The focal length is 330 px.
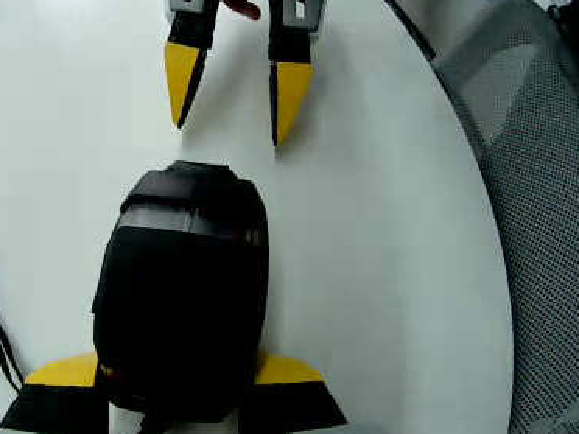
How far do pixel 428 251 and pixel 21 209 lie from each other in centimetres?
24.9

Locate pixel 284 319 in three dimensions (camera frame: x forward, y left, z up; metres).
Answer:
(0.157, 0.001, -0.050)

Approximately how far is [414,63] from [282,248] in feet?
0.863

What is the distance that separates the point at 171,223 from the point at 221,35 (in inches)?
9.80

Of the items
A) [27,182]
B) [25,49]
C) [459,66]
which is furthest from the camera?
[459,66]

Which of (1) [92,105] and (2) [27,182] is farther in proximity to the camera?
(1) [92,105]

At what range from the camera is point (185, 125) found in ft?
0.653

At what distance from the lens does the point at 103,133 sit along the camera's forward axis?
18.2cm

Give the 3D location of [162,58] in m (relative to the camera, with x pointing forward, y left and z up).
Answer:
(0.229, 0.096, 0.128)

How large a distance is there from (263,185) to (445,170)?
14.8cm

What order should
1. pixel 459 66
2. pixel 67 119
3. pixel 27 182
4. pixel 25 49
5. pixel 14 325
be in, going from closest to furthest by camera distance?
pixel 14 325, pixel 27 182, pixel 67 119, pixel 25 49, pixel 459 66

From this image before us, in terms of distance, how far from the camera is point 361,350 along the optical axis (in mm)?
158

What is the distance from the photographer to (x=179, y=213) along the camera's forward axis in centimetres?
7.6

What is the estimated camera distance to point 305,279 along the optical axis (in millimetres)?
169

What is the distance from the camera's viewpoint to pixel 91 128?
181 mm

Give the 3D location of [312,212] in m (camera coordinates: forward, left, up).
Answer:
(0.189, -0.013, 0.002)

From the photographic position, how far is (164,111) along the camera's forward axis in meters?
0.201

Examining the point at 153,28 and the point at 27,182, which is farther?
the point at 153,28

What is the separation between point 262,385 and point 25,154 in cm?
19.8

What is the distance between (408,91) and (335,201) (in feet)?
0.511

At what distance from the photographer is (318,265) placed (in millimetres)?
175

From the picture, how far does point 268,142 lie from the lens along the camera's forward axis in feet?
0.678

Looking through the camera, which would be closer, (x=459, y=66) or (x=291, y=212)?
(x=291, y=212)
